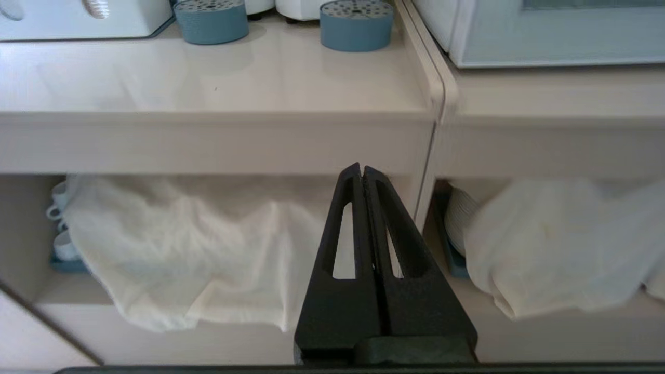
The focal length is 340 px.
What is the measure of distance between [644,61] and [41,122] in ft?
2.620

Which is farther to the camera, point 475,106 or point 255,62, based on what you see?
point 255,62

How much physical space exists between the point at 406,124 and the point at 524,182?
1.078 ft

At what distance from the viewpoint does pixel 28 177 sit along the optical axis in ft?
2.456

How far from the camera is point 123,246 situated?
0.738 metres

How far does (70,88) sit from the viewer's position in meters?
0.459

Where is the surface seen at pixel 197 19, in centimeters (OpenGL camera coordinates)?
(-21.7, 27.2, -54.3)

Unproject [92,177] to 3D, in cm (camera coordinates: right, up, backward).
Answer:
(-53.2, 2.4, -74.8)

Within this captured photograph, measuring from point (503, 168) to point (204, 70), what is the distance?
17.38 inches

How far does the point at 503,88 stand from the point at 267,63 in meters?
0.334

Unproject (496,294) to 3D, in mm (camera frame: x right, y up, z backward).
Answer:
(360, -233, -741)

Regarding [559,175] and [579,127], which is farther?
[559,175]

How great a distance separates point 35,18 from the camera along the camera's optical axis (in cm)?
57.2

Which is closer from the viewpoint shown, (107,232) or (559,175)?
(559,175)

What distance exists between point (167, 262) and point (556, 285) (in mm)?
840

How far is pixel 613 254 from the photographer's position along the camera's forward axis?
0.670 metres

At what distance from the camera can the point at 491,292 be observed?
747mm

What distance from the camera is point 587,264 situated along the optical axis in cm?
68.9

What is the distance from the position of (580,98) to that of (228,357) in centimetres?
94.2

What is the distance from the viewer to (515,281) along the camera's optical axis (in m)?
0.721

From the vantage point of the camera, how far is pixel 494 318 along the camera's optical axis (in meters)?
0.736

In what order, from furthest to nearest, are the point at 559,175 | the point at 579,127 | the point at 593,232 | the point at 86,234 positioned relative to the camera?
the point at 86,234 → the point at 593,232 → the point at 559,175 → the point at 579,127

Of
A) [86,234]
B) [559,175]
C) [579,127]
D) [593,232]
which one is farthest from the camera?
[86,234]
